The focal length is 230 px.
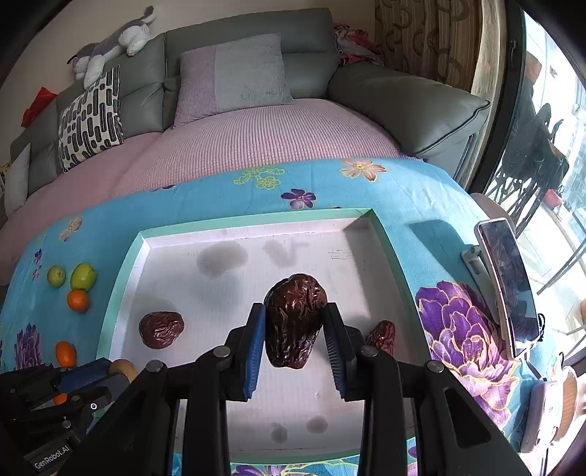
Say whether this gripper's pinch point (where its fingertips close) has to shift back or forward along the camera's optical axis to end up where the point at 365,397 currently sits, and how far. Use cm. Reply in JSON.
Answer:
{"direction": "back", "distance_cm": 6.4}

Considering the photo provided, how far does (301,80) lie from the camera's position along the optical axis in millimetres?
694

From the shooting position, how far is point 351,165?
1.172 ft

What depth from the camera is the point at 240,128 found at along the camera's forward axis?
1.582 ft

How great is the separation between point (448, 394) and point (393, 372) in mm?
24

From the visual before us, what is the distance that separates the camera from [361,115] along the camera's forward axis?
53.5cm

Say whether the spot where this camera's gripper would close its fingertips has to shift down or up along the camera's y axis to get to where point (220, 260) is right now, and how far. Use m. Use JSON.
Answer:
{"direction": "up", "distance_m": 0.027}

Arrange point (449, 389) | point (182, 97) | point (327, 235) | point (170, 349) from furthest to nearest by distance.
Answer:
point (182, 97) → point (327, 235) → point (170, 349) → point (449, 389)

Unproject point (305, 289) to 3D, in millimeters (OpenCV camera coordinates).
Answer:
(8, 21, 123)

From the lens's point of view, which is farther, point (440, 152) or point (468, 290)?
point (440, 152)

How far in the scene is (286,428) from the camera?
134mm

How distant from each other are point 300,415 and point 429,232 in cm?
25.5

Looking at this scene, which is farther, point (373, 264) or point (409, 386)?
point (373, 264)

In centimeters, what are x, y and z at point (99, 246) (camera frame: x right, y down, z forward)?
(-31.7, -0.8, 26.9)

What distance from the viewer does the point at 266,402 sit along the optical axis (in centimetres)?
14.8

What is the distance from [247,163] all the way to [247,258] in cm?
24.1

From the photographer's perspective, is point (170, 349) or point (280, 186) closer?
point (170, 349)

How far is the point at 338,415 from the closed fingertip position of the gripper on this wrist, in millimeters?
98

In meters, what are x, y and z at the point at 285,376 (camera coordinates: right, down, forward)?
(-0.005, 0.101, 0.162)

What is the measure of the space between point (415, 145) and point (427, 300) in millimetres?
381

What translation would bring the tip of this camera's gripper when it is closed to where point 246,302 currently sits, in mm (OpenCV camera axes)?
(-44, 12, 76)

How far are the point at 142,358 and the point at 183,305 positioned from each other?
0.074 m

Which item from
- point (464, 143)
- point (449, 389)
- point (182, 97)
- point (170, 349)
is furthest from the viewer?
point (182, 97)

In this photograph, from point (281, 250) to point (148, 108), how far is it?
0.951 meters

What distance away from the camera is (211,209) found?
296 millimetres

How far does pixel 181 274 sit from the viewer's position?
0.229m

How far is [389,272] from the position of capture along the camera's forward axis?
208 mm
